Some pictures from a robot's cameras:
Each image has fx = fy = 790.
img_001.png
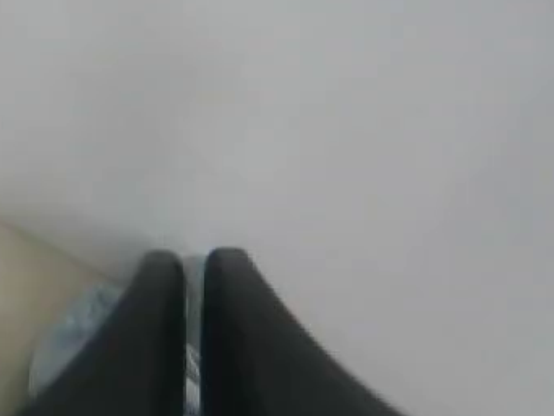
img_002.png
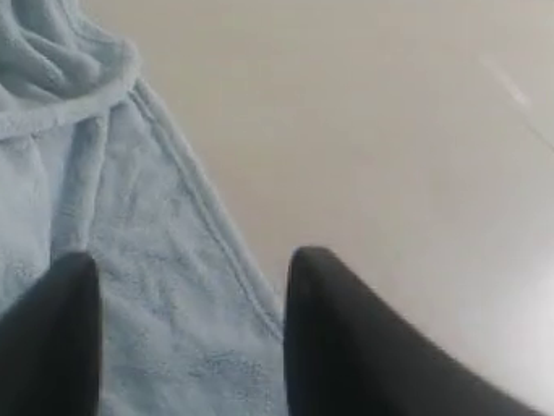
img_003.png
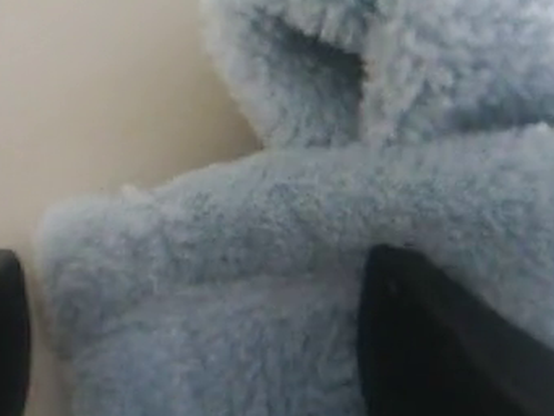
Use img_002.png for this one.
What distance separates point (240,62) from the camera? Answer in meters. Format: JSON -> {"result_m": 0.695}
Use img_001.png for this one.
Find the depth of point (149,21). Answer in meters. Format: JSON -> {"result_m": 0.586}
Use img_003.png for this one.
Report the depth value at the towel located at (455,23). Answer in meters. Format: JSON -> {"result_m": 0.095}
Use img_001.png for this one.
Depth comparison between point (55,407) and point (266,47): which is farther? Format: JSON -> {"result": "point (266,47)"}
